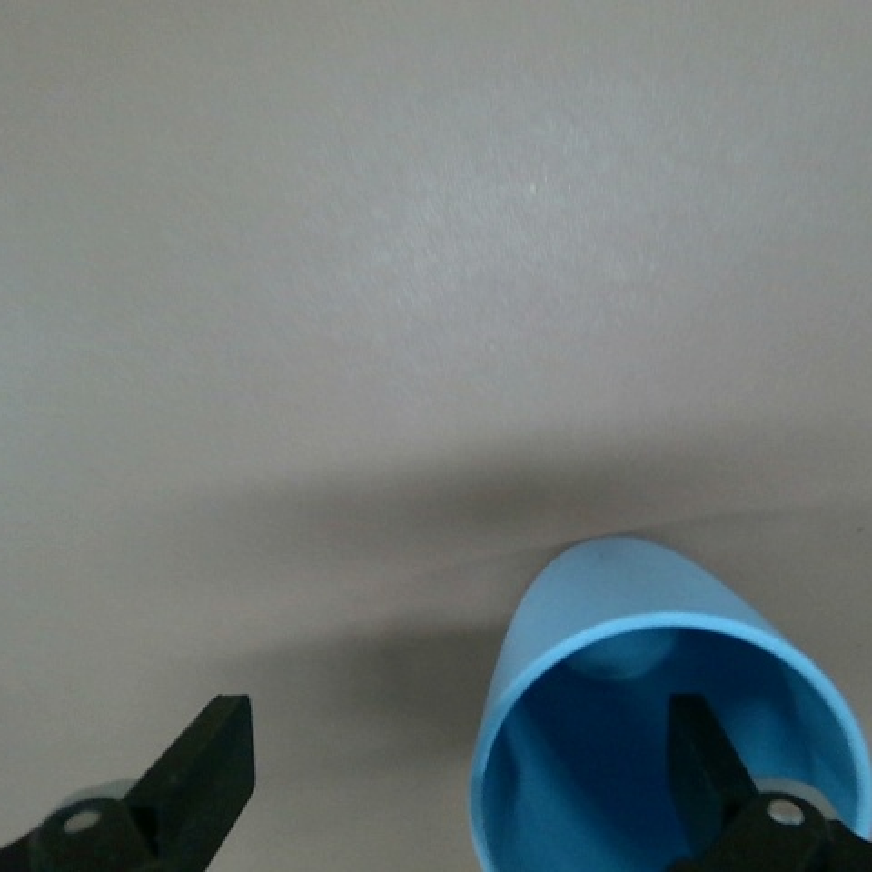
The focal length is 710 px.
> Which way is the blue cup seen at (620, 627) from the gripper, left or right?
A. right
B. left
A.
